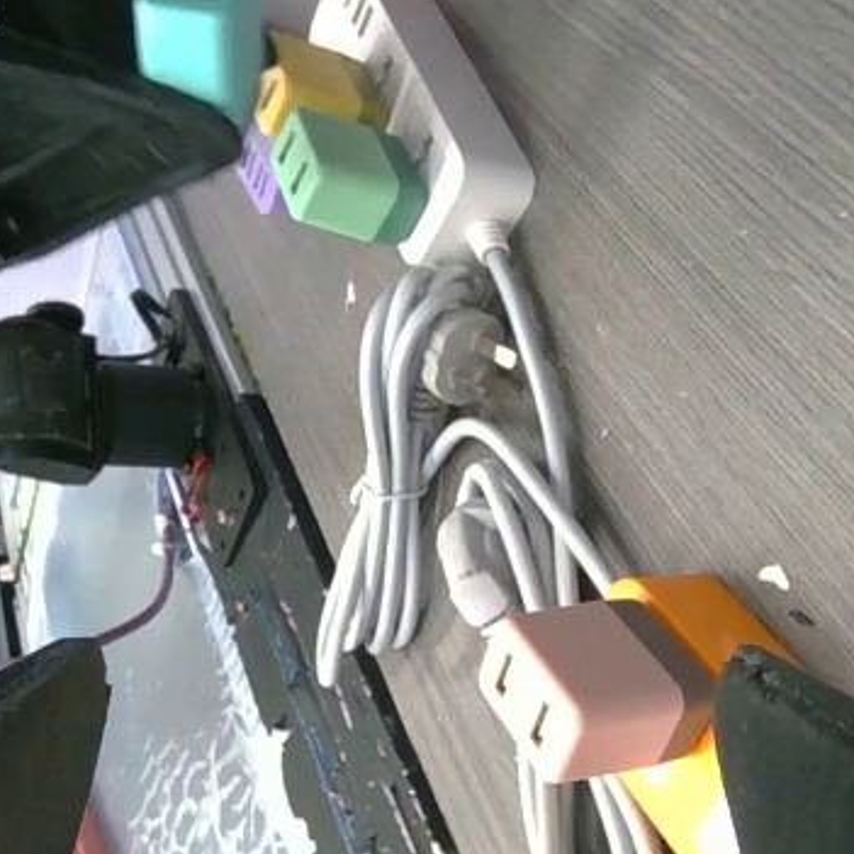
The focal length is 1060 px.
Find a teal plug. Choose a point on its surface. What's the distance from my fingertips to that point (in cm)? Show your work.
Where the fingertips would meet: at (401, 666), depth: about 14.9 cm
Teal plug: at (225, 49), depth: about 26.9 cm
Forward = object depth - fingertip depth = 26.9 - 14.9 = 12.0 cm
Right of the fingertips: about -4.8 cm
Down from the fingertips: about -14.3 cm
Total distance = sqrt(forward^2 + right^2 + down^2) = sqrt(12.0^2 + (-4.8)^2 + (-14.3)^2) = 19.3 cm
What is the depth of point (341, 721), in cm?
50.4
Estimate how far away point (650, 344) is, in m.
0.327
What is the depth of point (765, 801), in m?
0.127
